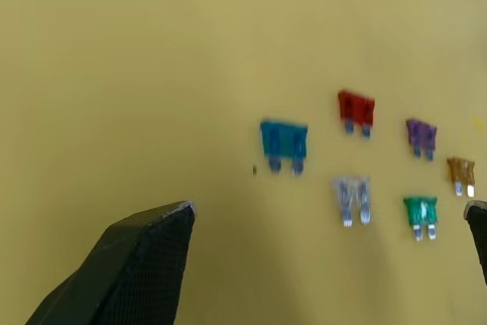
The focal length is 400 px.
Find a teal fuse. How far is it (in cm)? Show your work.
Location: (420, 208)
Endpoints: (420, 197), (420, 240)
Apparent span = 240 - 197 = 43 px
Physical span: about 2.0 cm
Depth = focal length * physical span / apparent span = 400 * 2.0 / 43 = 18.6 cm
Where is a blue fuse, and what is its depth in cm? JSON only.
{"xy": [284, 139], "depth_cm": 15.1}
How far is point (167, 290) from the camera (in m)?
0.08
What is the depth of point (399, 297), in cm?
16.1
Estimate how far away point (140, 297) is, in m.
0.07
